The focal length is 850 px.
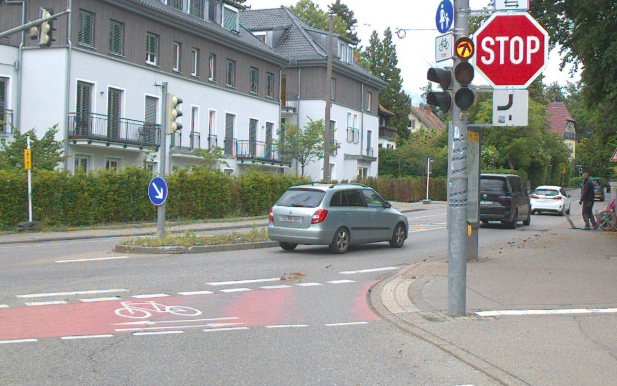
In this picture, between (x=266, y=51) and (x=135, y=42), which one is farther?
(x=266, y=51)

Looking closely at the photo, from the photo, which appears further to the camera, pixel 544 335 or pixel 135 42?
pixel 135 42

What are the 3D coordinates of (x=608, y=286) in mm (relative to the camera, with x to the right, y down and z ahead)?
(4528, 1346, 12619)

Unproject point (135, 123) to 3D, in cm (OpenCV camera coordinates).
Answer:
(-827, -318, 4119)

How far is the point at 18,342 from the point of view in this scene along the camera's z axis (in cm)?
810

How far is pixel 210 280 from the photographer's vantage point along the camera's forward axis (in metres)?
13.3

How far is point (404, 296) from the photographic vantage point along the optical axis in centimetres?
1183

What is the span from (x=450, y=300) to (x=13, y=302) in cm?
553

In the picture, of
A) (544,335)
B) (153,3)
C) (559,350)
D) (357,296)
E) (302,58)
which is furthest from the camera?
(302,58)

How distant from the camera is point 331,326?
30.8ft

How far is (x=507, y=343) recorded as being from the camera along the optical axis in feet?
26.8

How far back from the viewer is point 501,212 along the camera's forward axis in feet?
96.7

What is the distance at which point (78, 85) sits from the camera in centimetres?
3756

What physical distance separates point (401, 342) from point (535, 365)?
153 centimetres

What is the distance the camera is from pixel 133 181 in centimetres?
3217

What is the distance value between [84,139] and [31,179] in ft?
28.3

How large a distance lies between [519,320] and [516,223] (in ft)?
70.4

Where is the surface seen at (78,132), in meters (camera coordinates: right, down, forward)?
(-10.01, -2.51, 37.48)

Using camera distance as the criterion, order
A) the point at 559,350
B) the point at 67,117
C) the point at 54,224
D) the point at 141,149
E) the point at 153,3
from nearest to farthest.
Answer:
the point at 559,350 → the point at 54,224 → the point at 67,117 → the point at 141,149 → the point at 153,3

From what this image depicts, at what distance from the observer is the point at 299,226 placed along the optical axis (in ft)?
59.1

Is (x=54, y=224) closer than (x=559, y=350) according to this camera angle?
No

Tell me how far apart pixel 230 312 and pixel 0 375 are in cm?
373

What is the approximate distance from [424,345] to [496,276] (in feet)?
20.4
